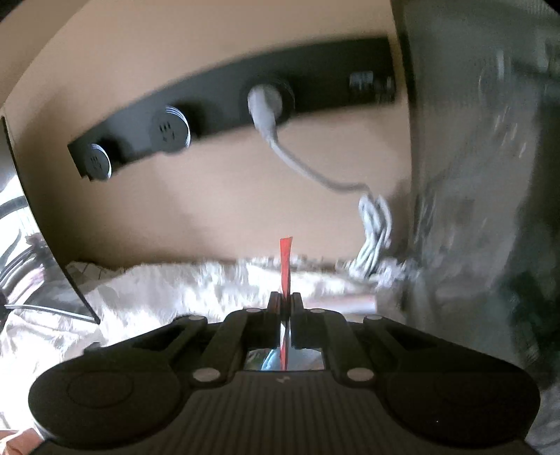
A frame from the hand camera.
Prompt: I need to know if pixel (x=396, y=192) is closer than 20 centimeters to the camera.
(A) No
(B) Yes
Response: (A)

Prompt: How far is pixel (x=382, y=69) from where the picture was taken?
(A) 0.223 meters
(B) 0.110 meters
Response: (A)

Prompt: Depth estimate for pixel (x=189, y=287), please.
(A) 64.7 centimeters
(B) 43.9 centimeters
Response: (B)

